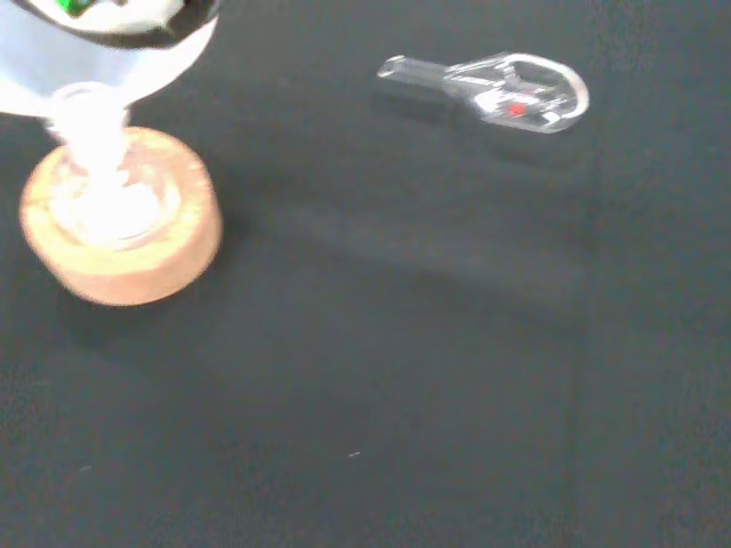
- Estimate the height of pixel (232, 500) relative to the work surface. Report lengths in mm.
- Measured up from the work surface, pixel (232, 500) is at 0 millimeters.
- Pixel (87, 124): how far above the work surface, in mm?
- Pixel (87, 124) is 101 millimeters above the work surface.
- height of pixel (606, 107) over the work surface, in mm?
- Measured up from the work surface, pixel (606, 107) is at 0 millimeters.
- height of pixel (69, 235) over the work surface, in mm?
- Relative to the work surface, the height of pixel (69, 235) is 31 millimeters.
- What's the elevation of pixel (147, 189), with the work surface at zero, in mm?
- Pixel (147, 189) is 40 millimeters above the work surface.
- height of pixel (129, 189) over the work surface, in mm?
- Pixel (129, 189) is 43 millimeters above the work surface.
